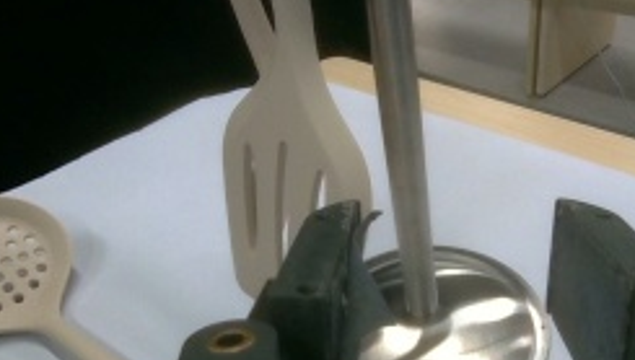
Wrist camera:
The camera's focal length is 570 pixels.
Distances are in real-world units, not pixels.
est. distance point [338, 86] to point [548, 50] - 141.1 cm
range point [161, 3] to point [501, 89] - 128.8 cm
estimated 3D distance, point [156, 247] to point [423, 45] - 207.3 cm
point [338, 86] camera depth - 63.1 cm
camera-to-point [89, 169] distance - 55.3 cm
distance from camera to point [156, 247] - 44.4 cm
